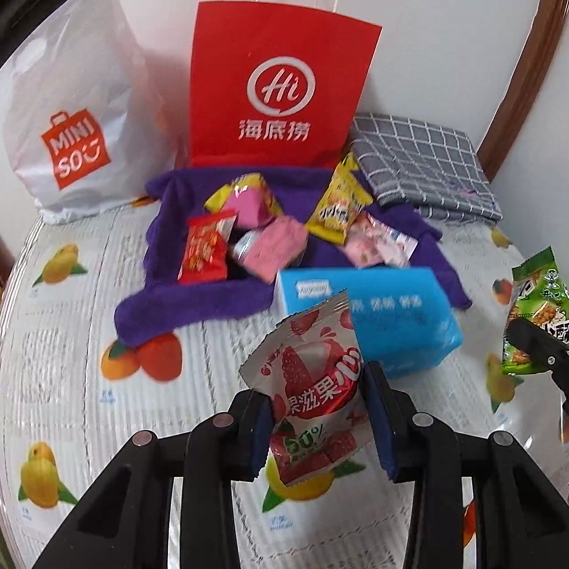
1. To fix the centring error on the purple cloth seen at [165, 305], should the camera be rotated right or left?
Left
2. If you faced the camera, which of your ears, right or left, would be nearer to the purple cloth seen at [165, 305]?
Right
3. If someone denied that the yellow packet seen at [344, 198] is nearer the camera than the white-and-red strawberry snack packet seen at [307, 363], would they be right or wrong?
Right
